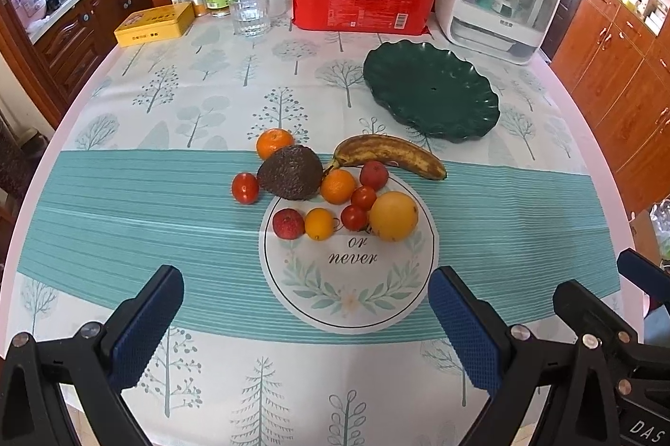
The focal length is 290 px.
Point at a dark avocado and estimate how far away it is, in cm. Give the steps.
Location: (290, 173)
Opposite edges: (263, 160), (321, 183)
Size in pixels = sqrt((321 - 263)^2 + (183 - 160)^2) = 62 px
Actual size ≈ 6.7 cm
Distance from the camera = focal length * actual size / size in pixels = 290 * 6.7 / 62 = 31.3 cm
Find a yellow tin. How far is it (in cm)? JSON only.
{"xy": [155, 25], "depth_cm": 52.2}
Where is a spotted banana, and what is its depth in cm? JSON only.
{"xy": [392, 155], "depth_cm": 34.4}
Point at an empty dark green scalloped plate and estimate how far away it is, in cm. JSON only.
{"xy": [430, 97], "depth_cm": 42.9}
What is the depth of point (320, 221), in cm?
30.0
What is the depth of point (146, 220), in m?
0.329
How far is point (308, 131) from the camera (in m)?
0.398
